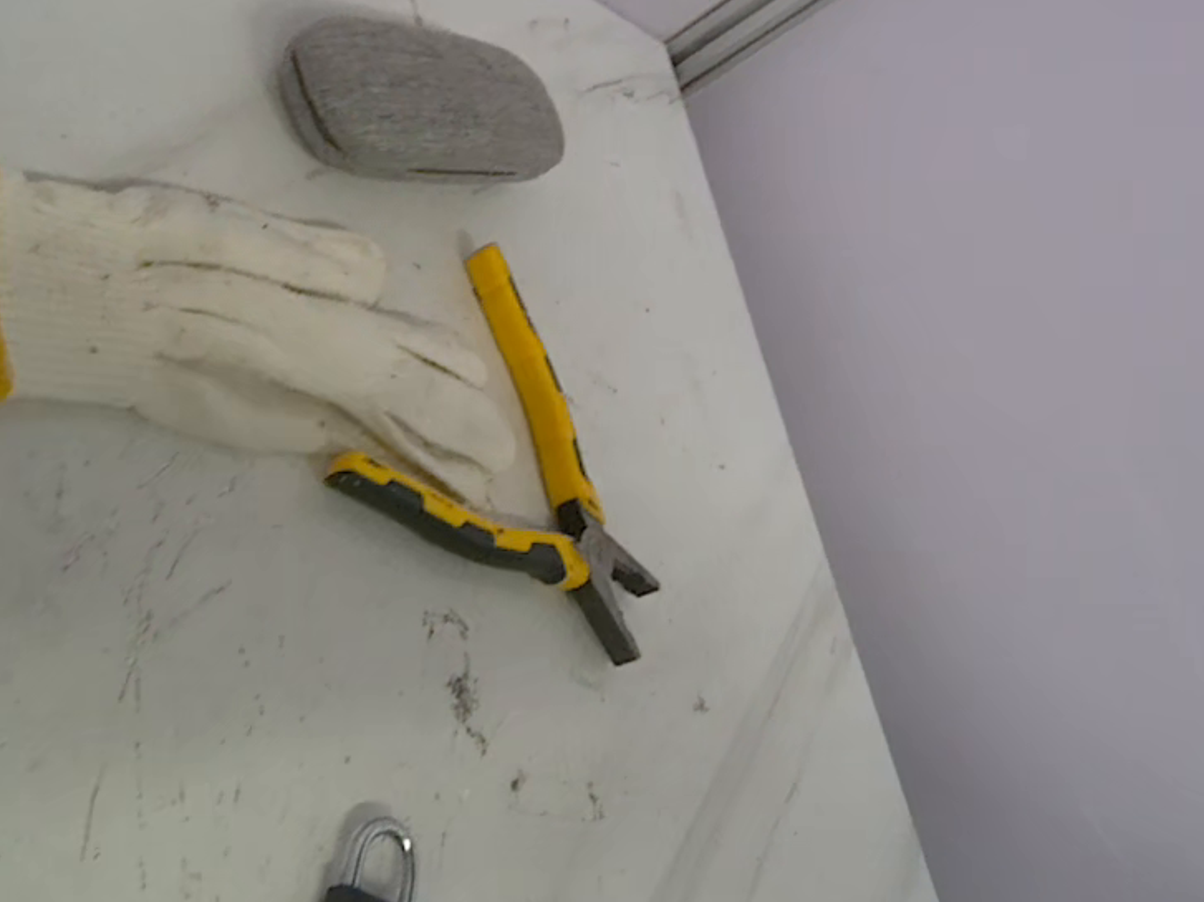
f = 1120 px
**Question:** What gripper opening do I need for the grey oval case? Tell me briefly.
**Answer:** Around 2.5 inches across.

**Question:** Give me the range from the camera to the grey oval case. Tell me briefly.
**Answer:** Looks like 17.4 inches.

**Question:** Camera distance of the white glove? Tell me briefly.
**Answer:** 13.5 inches or so.

